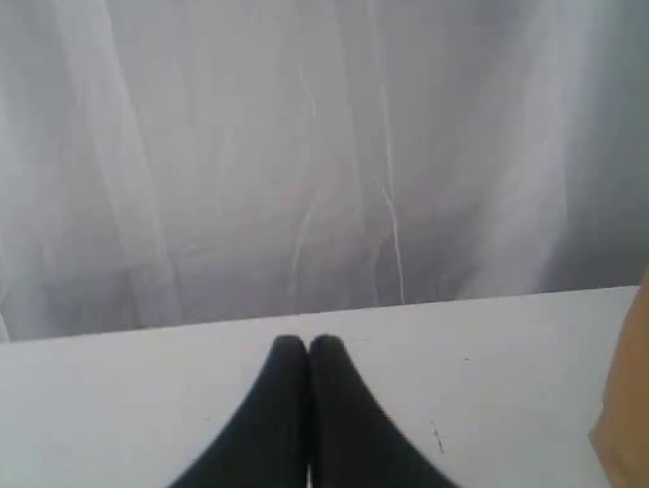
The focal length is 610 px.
the point at x=370, y=11 or the point at x=366, y=420 in front: the point at x=366, y=420
the point at x=216, y=225 z distance from camera: 0.791 m
the point at x=133, y=462 vs the point at x=406, y=333 closest: the point at x=133, y=462
